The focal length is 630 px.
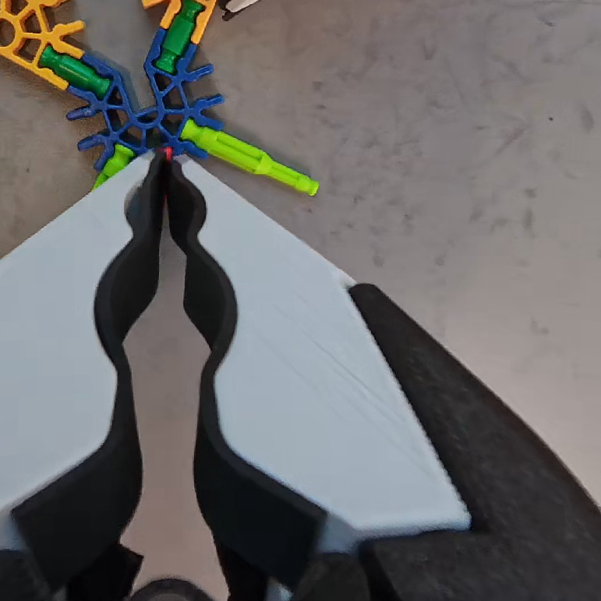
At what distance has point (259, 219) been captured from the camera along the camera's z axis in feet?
0.368

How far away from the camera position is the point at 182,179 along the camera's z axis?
0.393 ft

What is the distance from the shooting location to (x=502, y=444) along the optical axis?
0.266 ft

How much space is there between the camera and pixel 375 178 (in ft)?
0.544

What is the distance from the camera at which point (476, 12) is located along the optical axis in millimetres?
155

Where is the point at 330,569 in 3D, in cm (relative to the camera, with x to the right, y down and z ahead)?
(0.1, 2.5, 6.5)

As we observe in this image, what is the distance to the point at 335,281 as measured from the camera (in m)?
0.101

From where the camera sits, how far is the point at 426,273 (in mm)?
179

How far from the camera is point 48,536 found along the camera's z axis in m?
0.067

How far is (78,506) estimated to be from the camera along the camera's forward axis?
0.068 m
